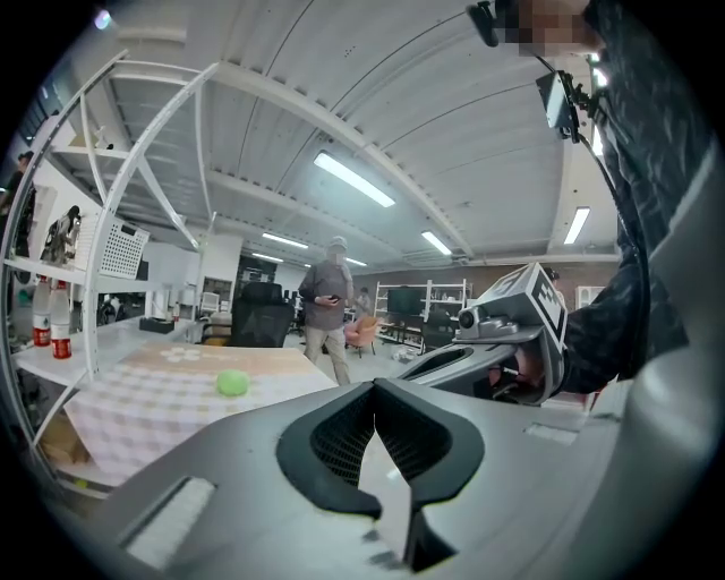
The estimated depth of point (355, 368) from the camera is 9 ft.
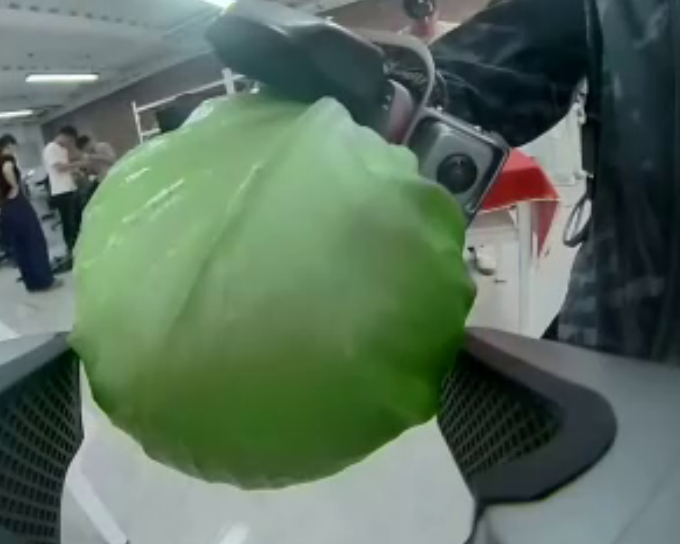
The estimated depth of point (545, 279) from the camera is 6 ft.
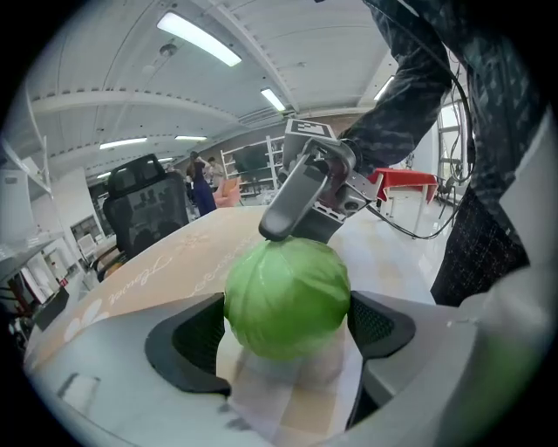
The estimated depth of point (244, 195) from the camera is 16 ft.
